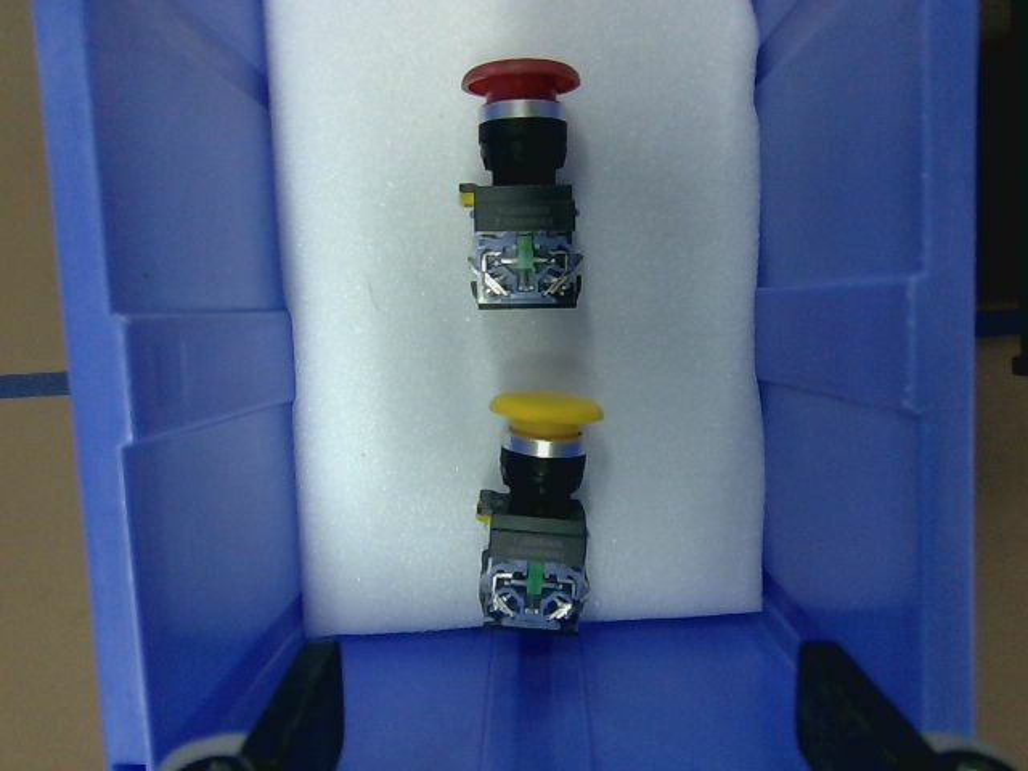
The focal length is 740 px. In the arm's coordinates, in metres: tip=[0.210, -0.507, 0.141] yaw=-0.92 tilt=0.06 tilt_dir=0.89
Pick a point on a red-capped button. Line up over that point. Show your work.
Red-capped button: at (508, 79)
Where the gripper would land: (562, 549)
Error right in the picture ~ -0.014 m
Error up in the picture ~ 0.152 m
Picture right, in the arm's axes = (cos(yaw), sin(yaw)) = (cos(-0.92), sin(-0.92)) = (0.606, -0.796)
Picture up, in the arm's axes = (-sin(yaw), cos(yaw)) = (0.796, 0.606)
Move = error right * picture right + error up * picture up = -0.014 * (0.606, -0.796) + 0.152 * (0.796, 0.606) = (0.113, 0.103) m
Target = tip + move = (0.210, -0.507) + (0.113, 0.103) = (0.323, -0.404) m
Distance to move = sqrt(0.113**2 + 0.103**2) = 0.153 m
Lined up to begin with (within 0.02 m)? 0.153 >= 0.02, so no
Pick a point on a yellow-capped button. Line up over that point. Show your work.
Yellow-capped button: at (537, 413)
Where the gripper would land: (562, 549)
Error right in the picture ~ -0.007 m
Error up in the picture ~ 0.045 m
Picture right, in the arm's axes = (cos(yaw), sin(yaw)) = (cos(-0.92), sin(-0.92)) = (0.606, -0.796)
Picture up, in the arm's axes = (-sin(yaw), cos(yaw)) = (0.796, 0.606)
Move = error right * picture right + error up * picture up = -0.007 * (0.606, -0.796) + 0.045 * (0.796, 0.606) = (0.032, 0.033) m
Target = tip + move = (0.210, -0.507) + (0.032, 0.033) = (0.242, -0.474) m
Distance to move = sqrt(0.032**2 + 0.033**2) = 0.046 m
Lined up to begin with (within 0.02 m)? 0.046 >= 0.02, so no
